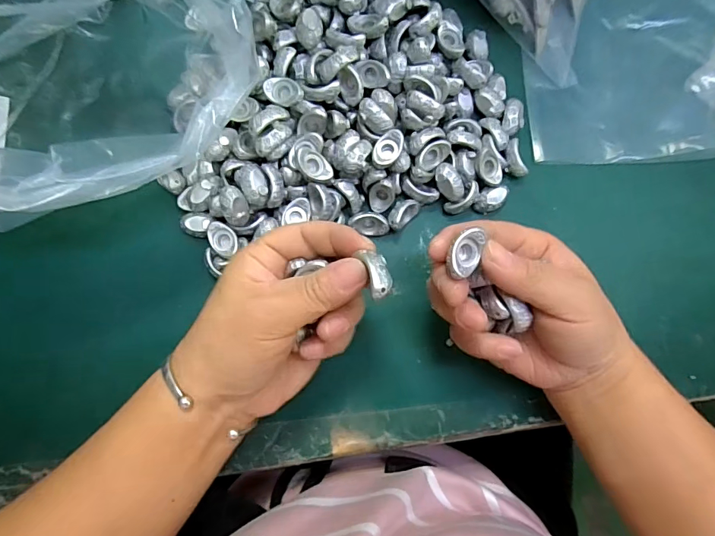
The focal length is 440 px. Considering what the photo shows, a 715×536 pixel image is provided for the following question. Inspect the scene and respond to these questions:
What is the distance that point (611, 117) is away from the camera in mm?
329

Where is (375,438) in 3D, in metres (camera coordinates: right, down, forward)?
(0.012, 0.111, 0.288)

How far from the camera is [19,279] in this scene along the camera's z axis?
0.935ft

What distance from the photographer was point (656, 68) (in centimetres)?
33.3

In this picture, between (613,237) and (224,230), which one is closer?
(224,230)

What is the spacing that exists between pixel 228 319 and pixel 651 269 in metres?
0.300

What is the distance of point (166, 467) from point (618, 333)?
0.243 meters

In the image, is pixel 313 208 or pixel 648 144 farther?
pixel 648 144

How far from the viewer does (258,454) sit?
0.280 m

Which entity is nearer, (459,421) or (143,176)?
(143,176)

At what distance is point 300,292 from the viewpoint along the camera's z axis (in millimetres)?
206

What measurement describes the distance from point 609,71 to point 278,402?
1.096 ft

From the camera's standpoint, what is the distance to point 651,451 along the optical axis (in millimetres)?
238

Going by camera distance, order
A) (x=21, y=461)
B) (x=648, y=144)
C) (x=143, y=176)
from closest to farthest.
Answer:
1. (x=143, y=176)
2. (x=21, y=461)
3. (x=648, y=144)

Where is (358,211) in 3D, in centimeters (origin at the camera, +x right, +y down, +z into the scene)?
(0.0, -3.8, 29.6)

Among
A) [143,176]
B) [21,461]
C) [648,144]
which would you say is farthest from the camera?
[648,144]

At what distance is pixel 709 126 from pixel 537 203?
0.449 feet

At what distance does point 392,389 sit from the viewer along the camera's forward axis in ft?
0.966

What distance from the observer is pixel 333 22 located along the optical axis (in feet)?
0.946

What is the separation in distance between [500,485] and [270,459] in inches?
7.83

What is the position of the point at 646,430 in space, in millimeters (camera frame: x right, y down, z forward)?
(156, 88, 238)

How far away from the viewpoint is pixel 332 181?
0.290m

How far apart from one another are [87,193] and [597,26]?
36.9 cm
